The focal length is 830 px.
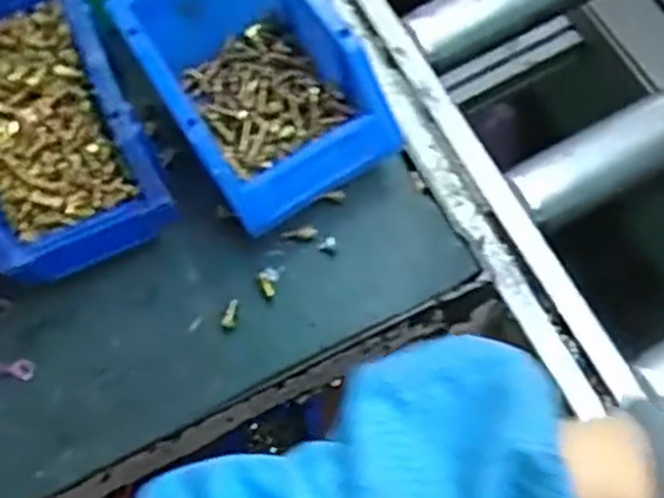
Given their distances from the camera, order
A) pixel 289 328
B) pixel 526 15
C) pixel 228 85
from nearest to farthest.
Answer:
pixel 289 328, pixel 228 85, pixel 526 15

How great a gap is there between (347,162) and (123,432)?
19.8 cm

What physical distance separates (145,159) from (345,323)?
0.144m

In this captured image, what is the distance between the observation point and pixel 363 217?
507 mm

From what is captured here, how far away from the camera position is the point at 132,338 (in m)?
0.496

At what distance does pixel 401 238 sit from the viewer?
1.616 ft

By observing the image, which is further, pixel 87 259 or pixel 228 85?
pixel 228 85

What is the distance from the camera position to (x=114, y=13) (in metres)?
0.519

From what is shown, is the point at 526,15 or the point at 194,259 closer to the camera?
the point at 194,259

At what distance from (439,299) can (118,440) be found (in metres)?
0.195

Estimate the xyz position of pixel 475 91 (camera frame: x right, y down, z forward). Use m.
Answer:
(0.159, -0.170, 0.922)

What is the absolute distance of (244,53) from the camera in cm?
56.6

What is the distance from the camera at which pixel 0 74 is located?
21.08 inches

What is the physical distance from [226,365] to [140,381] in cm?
5.0

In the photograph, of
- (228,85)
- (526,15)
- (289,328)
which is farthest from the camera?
(526,15)

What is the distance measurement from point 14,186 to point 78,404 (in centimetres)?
12.9

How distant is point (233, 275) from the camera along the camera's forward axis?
0.499m

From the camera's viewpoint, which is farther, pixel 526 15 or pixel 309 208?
pixel 526 15

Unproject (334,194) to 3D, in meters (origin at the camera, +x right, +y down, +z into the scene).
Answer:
(0.003, -0.032, 0.513)

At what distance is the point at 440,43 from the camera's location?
24.00 inches

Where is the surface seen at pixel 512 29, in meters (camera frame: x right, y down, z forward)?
(0.138, -0.164, 0.639)

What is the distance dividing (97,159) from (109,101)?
0.121ft

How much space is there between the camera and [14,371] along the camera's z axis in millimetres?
489
